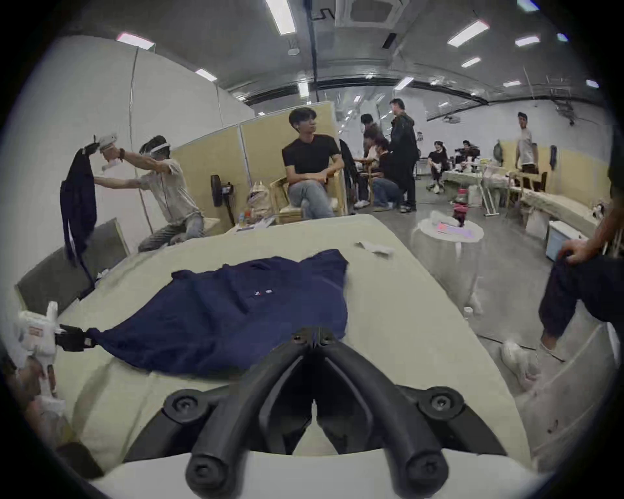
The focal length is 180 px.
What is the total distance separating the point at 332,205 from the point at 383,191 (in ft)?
5.20

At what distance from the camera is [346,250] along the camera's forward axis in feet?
1.92

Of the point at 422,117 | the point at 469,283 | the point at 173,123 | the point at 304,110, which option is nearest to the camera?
the point at 469,283

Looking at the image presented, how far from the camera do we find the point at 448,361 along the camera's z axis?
0.20 m

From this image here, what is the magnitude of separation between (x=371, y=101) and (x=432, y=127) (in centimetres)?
273.1

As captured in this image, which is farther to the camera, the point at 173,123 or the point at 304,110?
the point at 173,123

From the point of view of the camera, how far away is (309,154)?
139.3 centimetres

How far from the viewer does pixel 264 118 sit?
1.58 m

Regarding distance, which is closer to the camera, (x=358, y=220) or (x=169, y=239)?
(x=358, y=220)

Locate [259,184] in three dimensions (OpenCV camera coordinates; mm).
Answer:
(-559, -706, 1856)

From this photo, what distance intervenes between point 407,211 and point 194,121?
3607 millimetres

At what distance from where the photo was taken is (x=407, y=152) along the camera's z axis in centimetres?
208.3

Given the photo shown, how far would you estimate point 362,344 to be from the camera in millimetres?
270

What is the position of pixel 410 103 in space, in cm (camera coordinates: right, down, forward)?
(391.6, -582.4, 511.2)

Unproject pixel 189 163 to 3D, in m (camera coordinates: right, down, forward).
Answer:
(-1.440, -1.014, 1.710)

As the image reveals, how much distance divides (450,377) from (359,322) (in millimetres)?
188

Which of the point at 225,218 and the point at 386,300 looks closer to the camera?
the point at 386,300

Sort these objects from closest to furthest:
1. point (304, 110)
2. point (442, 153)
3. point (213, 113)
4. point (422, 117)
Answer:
point (304, 110) → point (213, 113) → point (442, 153) → point (422, 117)

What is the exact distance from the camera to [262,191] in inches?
70.60

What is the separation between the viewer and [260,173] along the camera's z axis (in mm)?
1837

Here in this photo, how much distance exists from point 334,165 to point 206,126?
2735 millimetres

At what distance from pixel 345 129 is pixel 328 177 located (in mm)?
6286

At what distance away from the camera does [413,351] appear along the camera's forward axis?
0.23m
